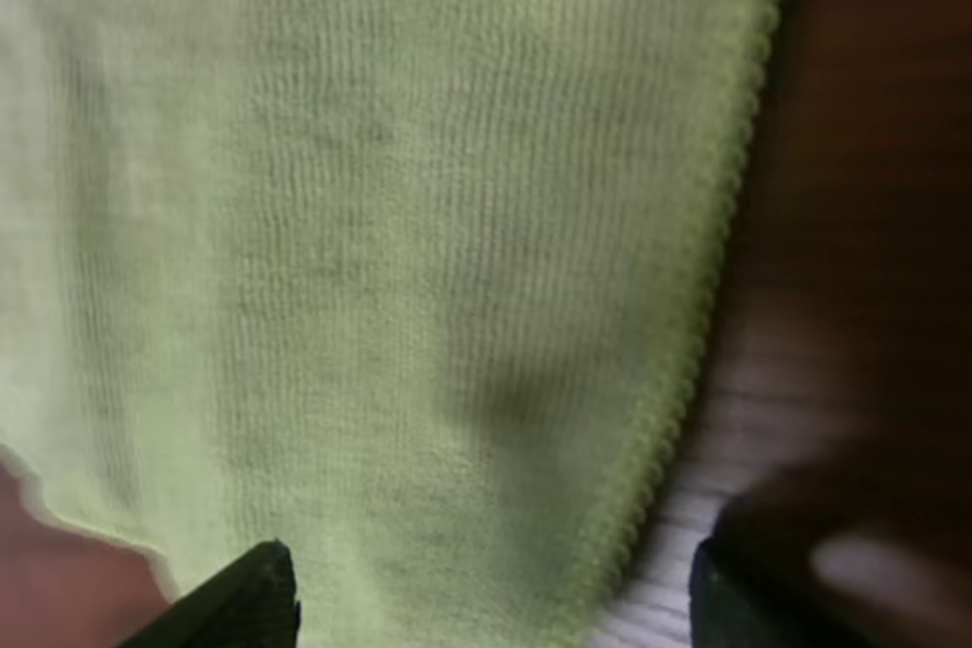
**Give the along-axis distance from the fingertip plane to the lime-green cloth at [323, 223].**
Depth-wise, along the approach, the lime-green cloth at [323, 223] lies in front of the fingers by 0.049 m.

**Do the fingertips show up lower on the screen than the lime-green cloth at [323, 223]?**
Yes.

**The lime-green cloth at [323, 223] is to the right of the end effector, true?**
No

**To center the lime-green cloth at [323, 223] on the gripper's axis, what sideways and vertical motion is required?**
To center the lime-green cloth at [323, 223] on the tool axis, the gripper moves 0.031 m to the left and 0.043 m up.

